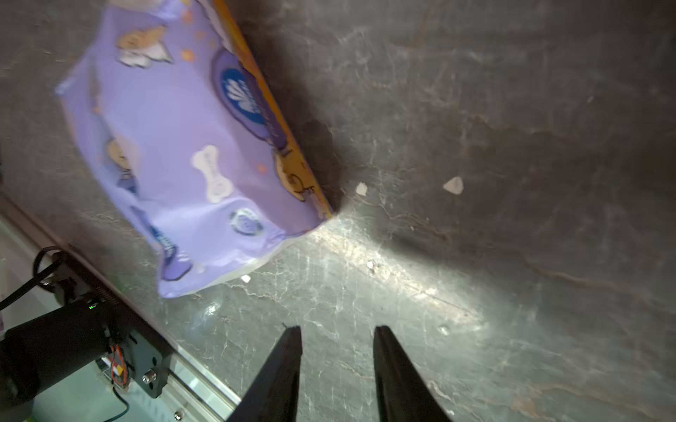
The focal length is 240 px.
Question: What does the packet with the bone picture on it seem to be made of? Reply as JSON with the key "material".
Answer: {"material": "plastic"}

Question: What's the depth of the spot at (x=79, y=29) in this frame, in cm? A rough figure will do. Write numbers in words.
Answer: twenty-one centimetres

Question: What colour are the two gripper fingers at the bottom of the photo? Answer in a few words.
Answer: Black

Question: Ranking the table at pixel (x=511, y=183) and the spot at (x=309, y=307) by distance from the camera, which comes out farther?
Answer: the spot at (x=309, y=307)

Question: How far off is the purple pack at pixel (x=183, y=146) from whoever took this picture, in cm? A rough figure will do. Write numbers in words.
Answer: ten centimetres

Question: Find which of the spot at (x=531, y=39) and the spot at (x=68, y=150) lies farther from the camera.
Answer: the spot at (x=68, y=150)

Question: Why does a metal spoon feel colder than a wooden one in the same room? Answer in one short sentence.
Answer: Metal conducts heat away from your hand faster than wood does.

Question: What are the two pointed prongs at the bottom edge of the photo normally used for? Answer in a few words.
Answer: Gripping and picking up objects

